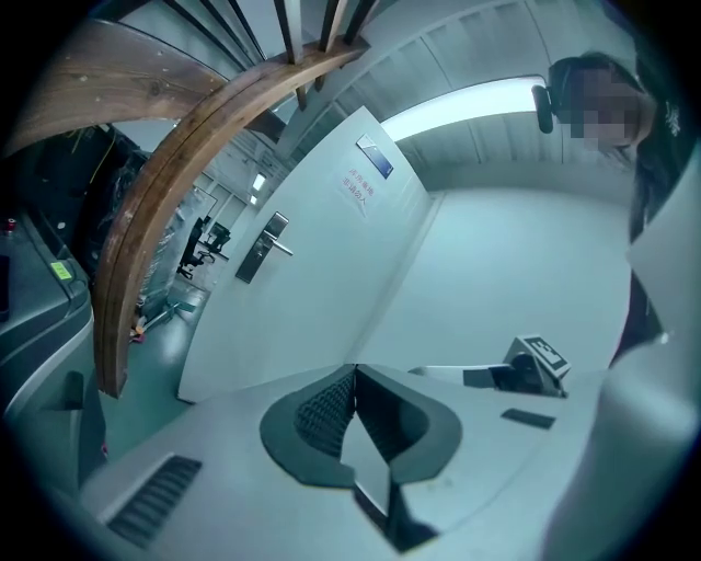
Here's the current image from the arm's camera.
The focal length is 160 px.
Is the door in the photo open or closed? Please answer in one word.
Open
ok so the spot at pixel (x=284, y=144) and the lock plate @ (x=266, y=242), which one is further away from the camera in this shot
The spot at pixel (x=284, y=144).
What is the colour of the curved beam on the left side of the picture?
Brown
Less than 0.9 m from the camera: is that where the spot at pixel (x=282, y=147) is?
No.
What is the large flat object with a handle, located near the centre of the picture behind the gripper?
It is a door.
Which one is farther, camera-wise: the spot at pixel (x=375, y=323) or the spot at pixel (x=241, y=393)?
The spot at pixel (x=375, y=323).
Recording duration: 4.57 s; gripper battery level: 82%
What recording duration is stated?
The stated recording duration is 4.57 s.
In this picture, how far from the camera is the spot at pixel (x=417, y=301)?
About 0.976 m.
